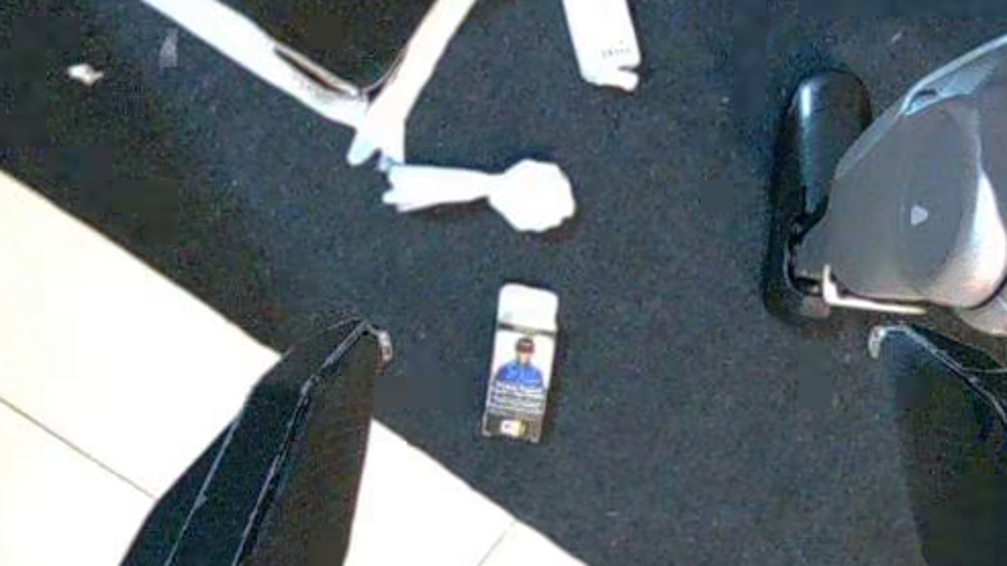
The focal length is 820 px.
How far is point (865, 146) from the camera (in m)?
0.42
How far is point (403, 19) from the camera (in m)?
0.61
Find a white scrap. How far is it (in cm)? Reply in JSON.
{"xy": [532, 195], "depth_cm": 61.0}
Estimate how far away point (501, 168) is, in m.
0.63
